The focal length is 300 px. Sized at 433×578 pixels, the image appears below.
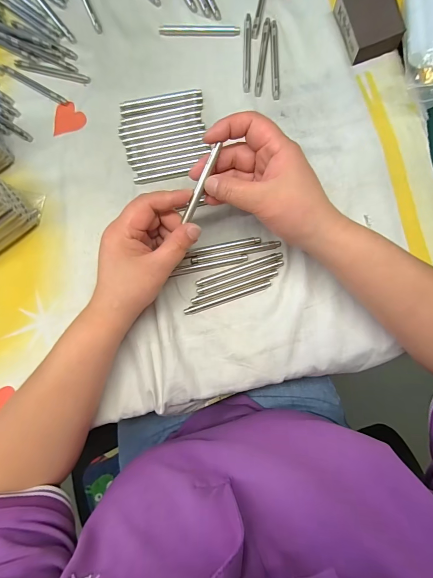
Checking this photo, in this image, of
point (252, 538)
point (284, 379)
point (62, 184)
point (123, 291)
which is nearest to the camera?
point (252, 538)

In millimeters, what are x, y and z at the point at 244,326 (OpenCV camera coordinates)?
(29, 38, 313)

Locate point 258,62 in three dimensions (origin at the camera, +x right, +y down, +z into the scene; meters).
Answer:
(0.048, -0.260, 0.349)

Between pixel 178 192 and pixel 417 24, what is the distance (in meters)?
0.32

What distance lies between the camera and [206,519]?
0.22 meters

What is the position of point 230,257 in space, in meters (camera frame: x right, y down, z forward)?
(0.015, -0.034, 0.323)

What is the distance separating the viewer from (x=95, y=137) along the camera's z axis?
34.6 cm

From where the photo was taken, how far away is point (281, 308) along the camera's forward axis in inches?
12.26

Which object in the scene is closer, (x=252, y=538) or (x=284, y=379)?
(x=252, y=538)

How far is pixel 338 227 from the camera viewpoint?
0.24 meters

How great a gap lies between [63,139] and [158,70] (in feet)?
0.45

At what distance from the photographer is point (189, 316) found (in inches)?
12.44

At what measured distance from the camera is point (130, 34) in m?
0.36

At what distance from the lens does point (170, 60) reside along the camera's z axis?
35.6cm

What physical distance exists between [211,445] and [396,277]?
0.22 m

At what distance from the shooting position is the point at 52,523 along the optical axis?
0.24 meters

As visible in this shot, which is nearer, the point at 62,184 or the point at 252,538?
the point at 252,538

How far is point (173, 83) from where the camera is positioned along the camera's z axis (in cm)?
35.2

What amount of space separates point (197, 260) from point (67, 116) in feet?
0.76

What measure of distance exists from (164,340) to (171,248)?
0.323 ft

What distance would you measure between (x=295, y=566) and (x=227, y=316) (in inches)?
7.64

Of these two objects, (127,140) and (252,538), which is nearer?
(252,538)

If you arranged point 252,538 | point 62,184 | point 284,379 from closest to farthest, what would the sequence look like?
1. point 252,538
2. point 284,379
3. point 62,184
